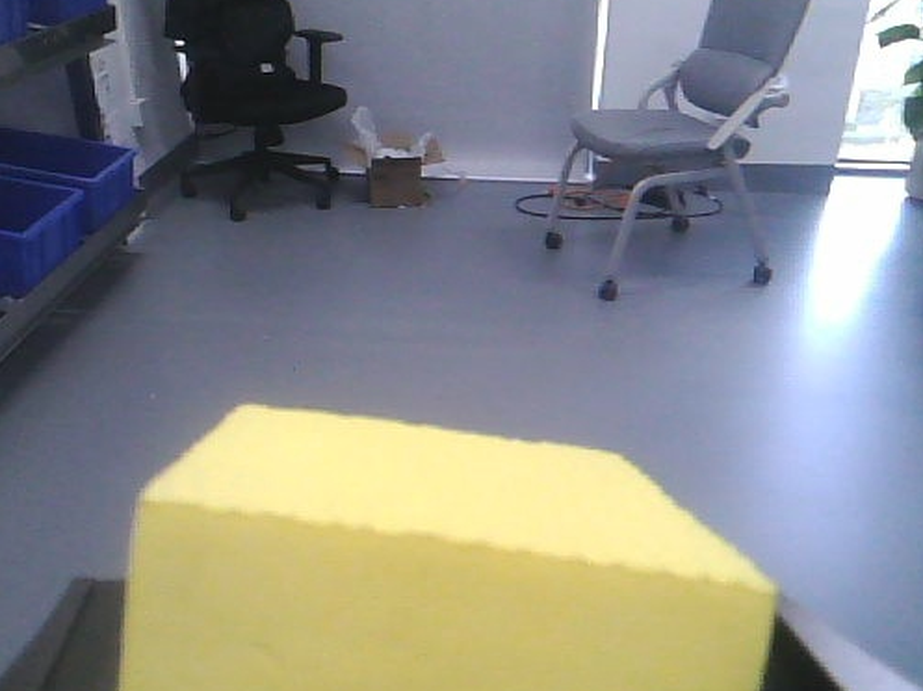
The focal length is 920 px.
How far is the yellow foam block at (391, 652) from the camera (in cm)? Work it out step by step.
True size ≈ 5.4 cm
Endpoints: (127, 629), (756, 684)
Size in pixels = sqrt((756 - 127)^2 + (684 - 629)^2) = 631 px
Distance from the camera = focal length * true size / size in pixels = 920 * 5.4 / 631 = 7.9 cm
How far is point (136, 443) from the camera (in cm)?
210.3
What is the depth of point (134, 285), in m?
2.908
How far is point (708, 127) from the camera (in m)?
2.849
